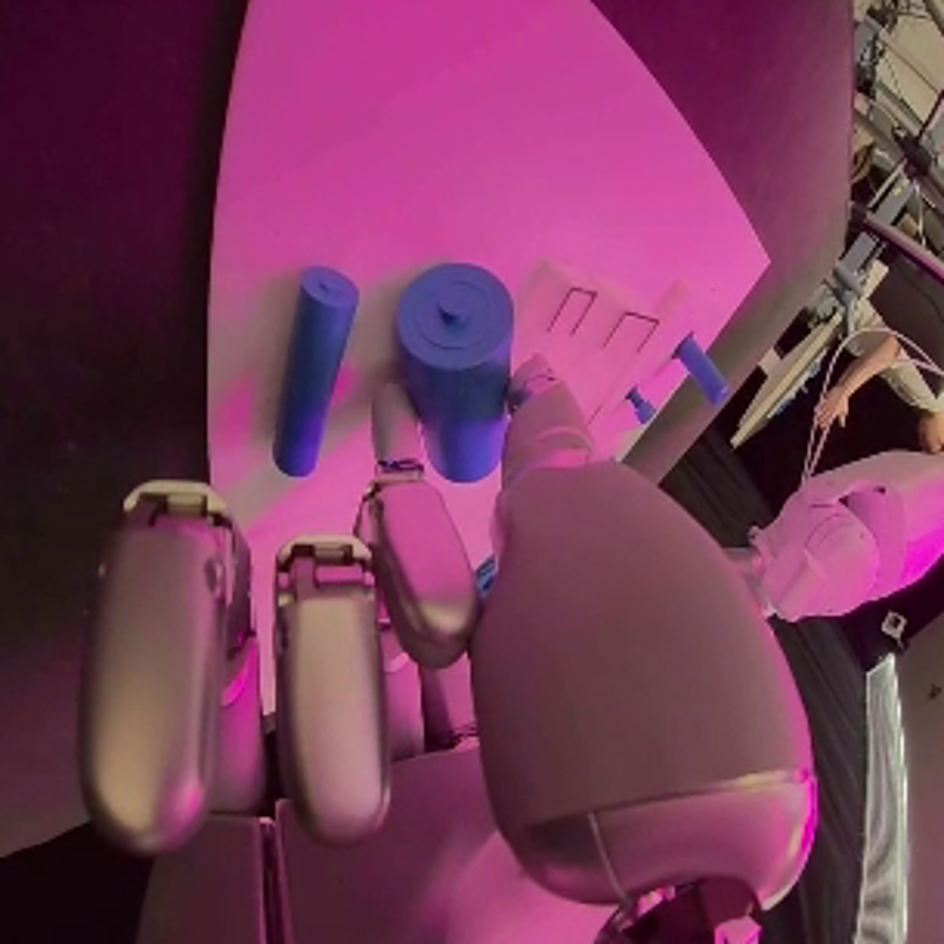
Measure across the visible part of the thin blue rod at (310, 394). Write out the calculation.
Physical size ≈ 4.8 cm
Edges: (297, 473), (333, 269)
Size in pixels = √((333 − 297)² + (473 − 269)²) = 207 px
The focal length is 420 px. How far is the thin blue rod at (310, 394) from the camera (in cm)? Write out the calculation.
Depth = focal length × physical size / size in pixels = 420 × 4.8 / 207 = 9.7 cm
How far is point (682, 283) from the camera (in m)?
0.220
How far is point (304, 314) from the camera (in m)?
0.088
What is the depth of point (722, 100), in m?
0.131
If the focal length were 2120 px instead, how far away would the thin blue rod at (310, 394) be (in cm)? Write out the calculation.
Depth = focal length × physical size / size in pixels = 2120 × 4.8 / 207 = 49.2 cm
